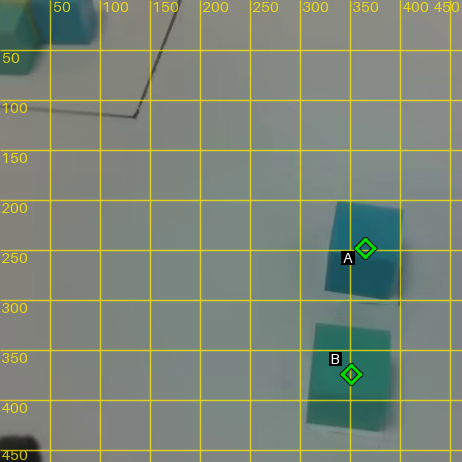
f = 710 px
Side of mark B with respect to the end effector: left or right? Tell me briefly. Right, that's it.
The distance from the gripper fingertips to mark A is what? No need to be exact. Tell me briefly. About 30 centimeters straight-line.
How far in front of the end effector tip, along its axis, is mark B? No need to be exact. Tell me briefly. 21 centimeters more.
